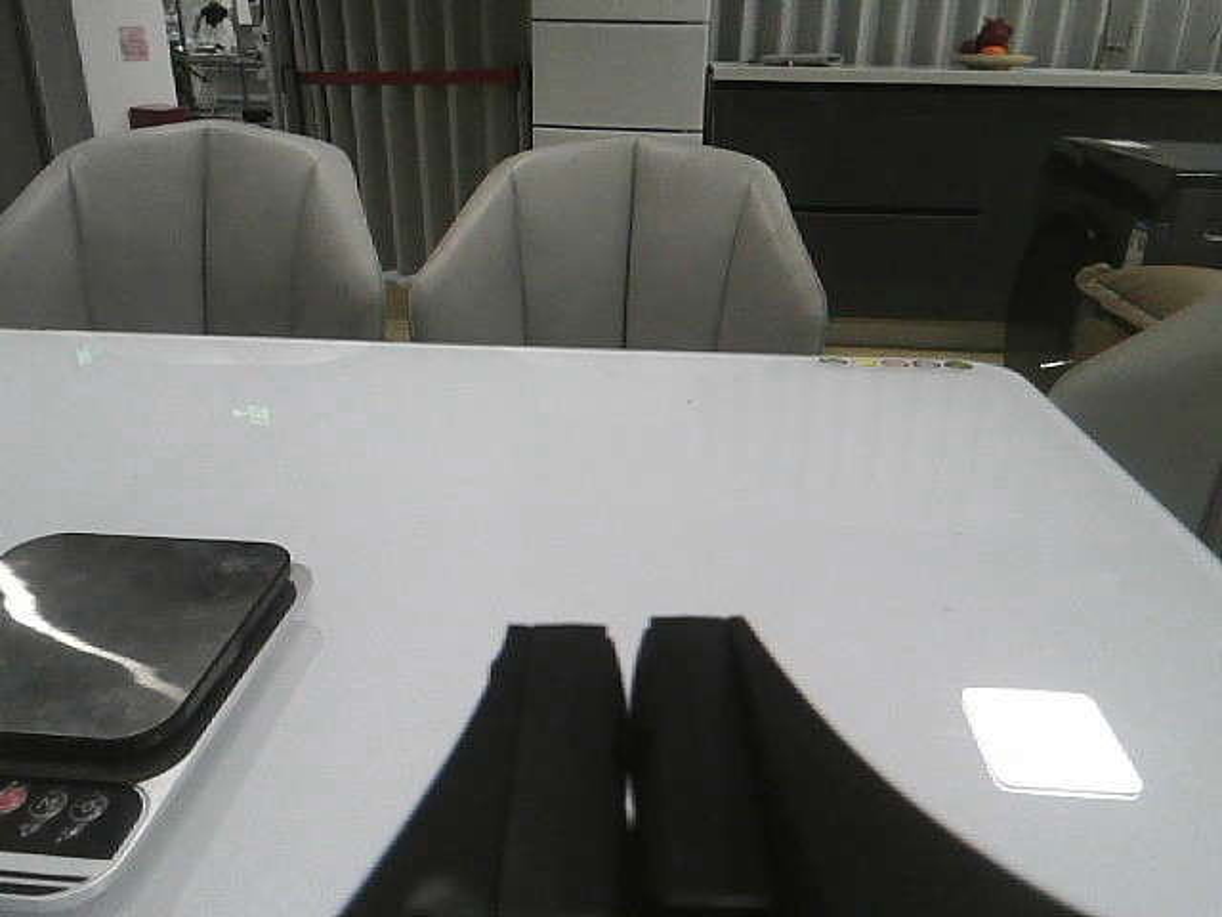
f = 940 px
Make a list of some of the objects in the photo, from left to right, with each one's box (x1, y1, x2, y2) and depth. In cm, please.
1. gray upholstered chair: [0, 120, 384, 338], 117.9 cm
2. black kitchen scale: [0, 533, 294, 907], 37.6 cm
3. gray upholstered chair: [411, 138, 827, 353], 115.8 cm
4. white square paper: [962, 688, 1144, 799], 39.6 cm
5. gray upholstered chair: [1050, 298, 1222, 556], 73.2 cm

